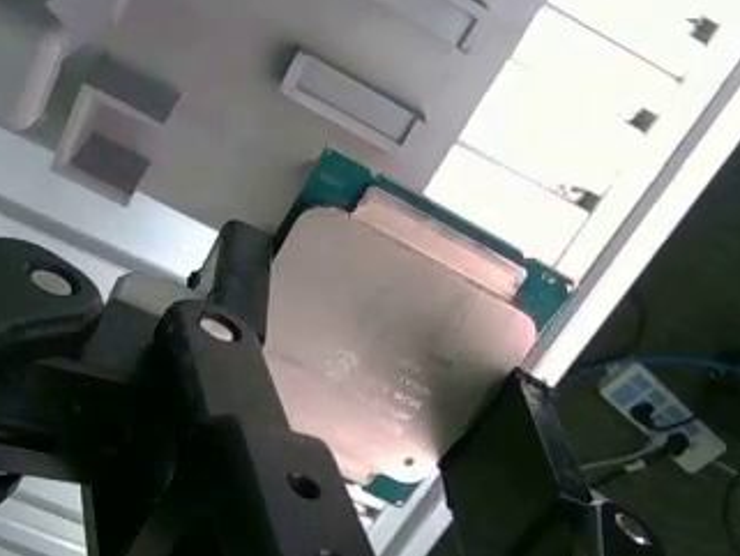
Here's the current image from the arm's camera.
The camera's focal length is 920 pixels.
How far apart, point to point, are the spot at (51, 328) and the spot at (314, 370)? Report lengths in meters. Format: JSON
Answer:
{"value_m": 0.057}
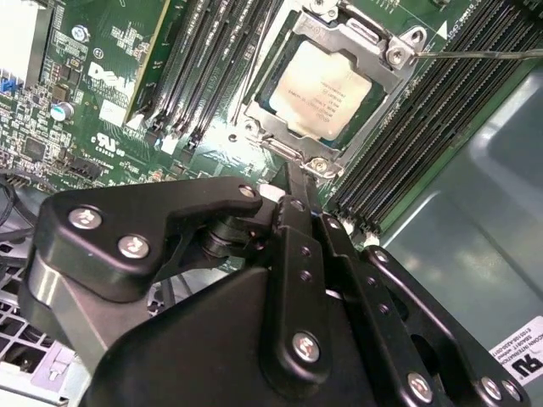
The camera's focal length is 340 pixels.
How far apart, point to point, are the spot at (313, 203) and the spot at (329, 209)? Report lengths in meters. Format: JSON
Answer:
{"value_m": 0.081}
